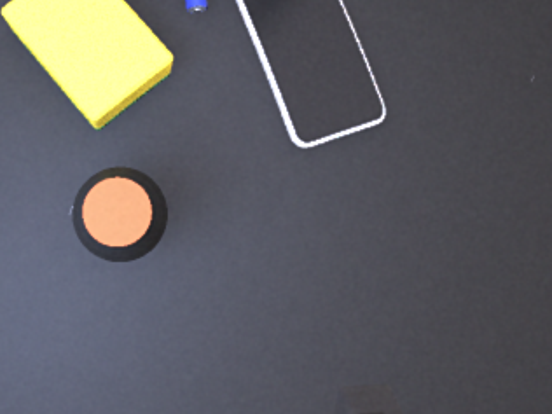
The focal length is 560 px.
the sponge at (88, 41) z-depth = 32 cm
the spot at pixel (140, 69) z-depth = 32 cm
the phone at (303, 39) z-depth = 38 cm
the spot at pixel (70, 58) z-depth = 31 cm
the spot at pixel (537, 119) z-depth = 44 cm
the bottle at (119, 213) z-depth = 23 cm
